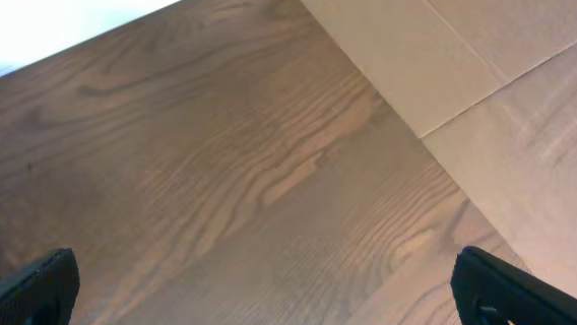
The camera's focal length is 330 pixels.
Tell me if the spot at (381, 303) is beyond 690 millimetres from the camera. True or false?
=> false
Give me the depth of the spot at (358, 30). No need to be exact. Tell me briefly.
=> Somewhere near 525 millimetres.
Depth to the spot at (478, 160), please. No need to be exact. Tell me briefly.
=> 487 millimetres from the camera.
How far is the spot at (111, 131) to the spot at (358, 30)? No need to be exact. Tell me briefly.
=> The distance is about 400 millimetres.
